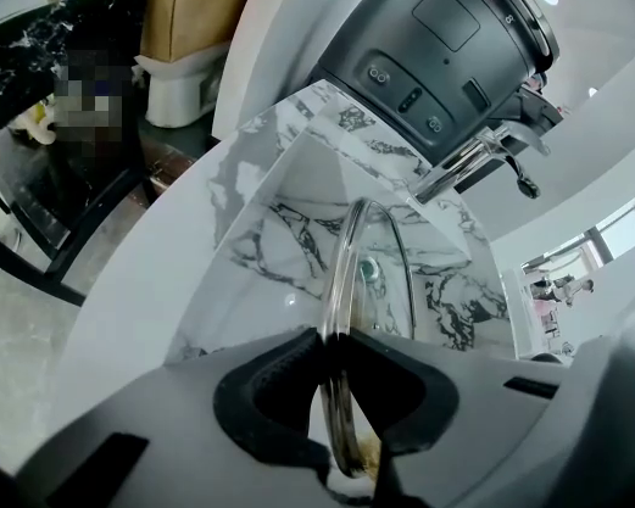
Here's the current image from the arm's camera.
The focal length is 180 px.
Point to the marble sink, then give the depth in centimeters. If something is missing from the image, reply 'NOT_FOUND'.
column 269, row 234, 26.6cm
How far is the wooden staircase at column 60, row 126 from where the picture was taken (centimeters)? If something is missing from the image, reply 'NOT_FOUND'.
NOT_FOUND
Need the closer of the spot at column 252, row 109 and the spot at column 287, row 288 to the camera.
the spot at column 287, row 288
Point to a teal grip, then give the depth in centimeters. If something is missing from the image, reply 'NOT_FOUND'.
NOT_FOUND
